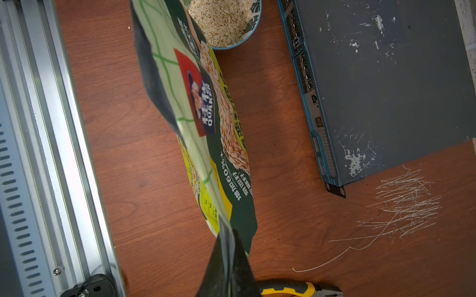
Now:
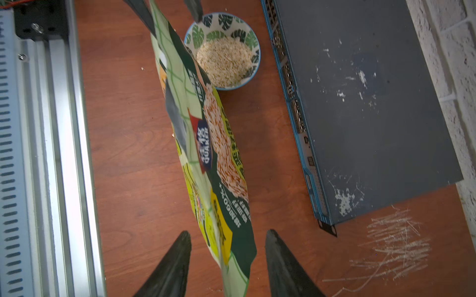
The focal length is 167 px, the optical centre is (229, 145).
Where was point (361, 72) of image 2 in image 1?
[378, 17]
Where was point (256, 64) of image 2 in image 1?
[258, 13]
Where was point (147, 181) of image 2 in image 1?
[147, 151]
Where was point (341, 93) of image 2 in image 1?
[355, 43]
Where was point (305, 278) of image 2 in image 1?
on the gripper
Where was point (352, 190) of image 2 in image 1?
[363, 150]
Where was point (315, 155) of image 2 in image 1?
[324, 115]
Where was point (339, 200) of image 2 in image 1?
[349, 161]
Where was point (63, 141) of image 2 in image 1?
[53, 113]
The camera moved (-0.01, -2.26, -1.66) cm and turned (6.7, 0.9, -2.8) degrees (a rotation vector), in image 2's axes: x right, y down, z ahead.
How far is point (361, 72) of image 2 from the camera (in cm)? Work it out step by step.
Match in image 1: (378, 17)
Lens distortion: small, but non-square pixels can throw off triangulation
Depth ≈ 31.2 cm
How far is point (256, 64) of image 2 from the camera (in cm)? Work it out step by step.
Match in image 1: (258, 13)
Lens distortion: small, but non-square pixels can throw off triangulation
Depth ≈ 27.2 cm
